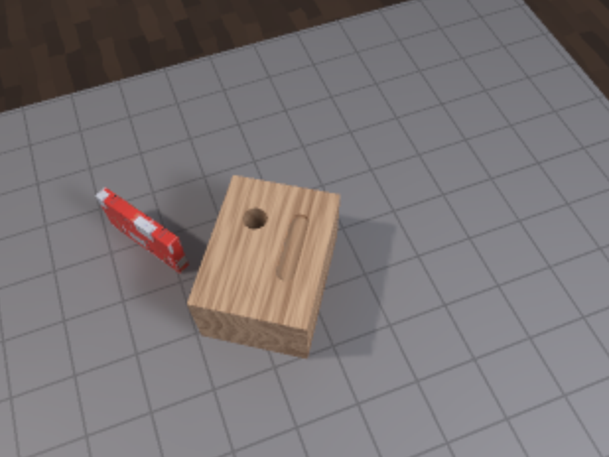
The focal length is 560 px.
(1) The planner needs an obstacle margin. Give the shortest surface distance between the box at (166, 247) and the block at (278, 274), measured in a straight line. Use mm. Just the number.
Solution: 32
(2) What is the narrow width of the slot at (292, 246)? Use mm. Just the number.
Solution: 15
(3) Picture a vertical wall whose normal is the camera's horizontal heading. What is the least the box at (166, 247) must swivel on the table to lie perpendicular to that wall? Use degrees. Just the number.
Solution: 53
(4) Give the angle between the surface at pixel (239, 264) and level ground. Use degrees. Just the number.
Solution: 0
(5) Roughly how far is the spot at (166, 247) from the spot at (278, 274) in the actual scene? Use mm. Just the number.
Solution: 103
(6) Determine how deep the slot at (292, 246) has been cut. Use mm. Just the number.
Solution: 5
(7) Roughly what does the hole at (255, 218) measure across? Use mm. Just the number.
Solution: 20
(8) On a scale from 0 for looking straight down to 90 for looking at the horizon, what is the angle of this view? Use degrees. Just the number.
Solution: 32
